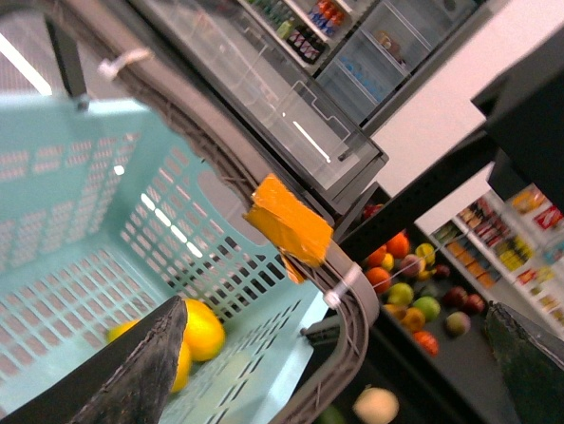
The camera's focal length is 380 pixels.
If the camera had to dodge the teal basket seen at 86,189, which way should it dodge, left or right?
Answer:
right
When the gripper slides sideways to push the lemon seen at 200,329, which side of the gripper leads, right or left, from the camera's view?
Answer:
left
